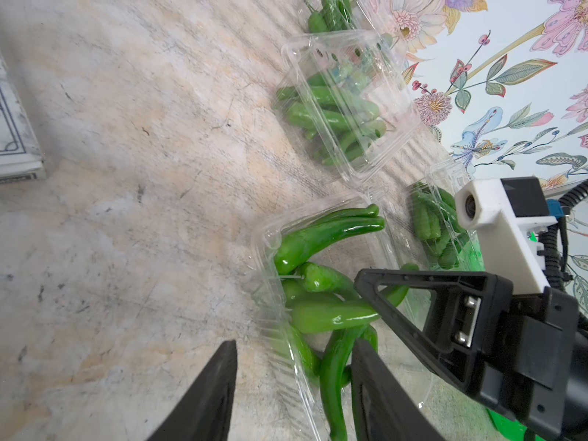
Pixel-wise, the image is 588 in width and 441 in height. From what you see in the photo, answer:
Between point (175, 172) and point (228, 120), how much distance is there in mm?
70

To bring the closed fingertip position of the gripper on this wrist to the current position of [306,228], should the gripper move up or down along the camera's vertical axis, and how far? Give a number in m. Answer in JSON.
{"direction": "up", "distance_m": 0.043}

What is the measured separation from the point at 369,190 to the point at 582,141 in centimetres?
60.2

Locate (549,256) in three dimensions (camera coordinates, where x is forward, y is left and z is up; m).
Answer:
(0.158, -0.165, -0.022)

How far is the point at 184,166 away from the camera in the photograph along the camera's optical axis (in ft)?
0.59

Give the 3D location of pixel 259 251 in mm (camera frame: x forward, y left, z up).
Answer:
(202, 28, -23)

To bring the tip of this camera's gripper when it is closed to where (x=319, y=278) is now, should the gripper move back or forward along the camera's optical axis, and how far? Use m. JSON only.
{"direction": "forward", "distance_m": 0.077}

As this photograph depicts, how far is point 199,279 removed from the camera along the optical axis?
0.17 metres

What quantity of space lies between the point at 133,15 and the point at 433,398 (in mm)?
472

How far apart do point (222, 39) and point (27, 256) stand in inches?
8.73

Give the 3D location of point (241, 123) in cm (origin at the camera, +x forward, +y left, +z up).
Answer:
(22.6, 4.8, 8.4)

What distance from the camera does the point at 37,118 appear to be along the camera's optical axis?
0.14 metres

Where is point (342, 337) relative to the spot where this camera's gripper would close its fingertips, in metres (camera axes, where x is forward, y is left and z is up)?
(0.079, -0.033, -0.028)

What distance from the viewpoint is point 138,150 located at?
0.537 ft

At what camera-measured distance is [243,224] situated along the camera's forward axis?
199 mm

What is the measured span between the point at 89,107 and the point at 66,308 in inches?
4.35

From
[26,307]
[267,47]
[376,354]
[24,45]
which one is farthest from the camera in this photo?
[267,47]

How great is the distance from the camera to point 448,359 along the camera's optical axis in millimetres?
139

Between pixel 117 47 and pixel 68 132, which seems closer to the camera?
pixel 68 132

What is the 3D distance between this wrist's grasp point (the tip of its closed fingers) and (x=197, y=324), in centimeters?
9.1

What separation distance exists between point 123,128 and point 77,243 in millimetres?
73

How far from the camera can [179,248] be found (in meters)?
0.17

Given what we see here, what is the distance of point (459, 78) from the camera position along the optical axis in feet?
1.55

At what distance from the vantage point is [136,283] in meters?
0.14

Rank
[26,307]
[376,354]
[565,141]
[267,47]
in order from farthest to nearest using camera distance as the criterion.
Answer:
[565,141]
[267,47]
[26,307]
[376,354]

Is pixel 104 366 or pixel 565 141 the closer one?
pixel 104 366

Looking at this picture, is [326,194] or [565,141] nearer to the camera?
[326,194]
